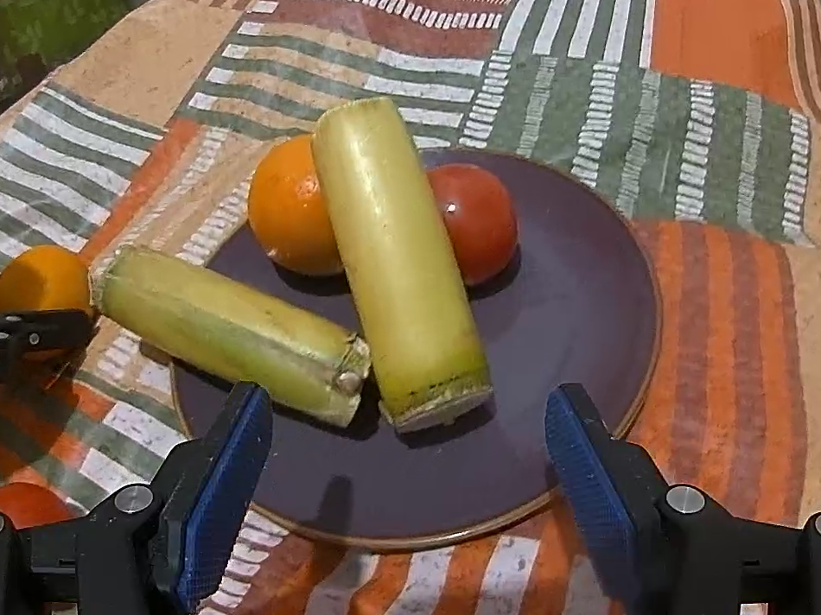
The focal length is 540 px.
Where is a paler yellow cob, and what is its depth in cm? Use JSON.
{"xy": [389, 231], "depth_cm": 17.0}
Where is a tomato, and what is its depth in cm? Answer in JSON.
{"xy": [471, 196], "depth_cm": 20.2}
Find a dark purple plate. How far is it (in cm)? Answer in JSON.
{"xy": [572, 309], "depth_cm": 20.1}
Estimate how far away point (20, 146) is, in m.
0.31
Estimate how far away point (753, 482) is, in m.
0.14
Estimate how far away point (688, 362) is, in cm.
18.1
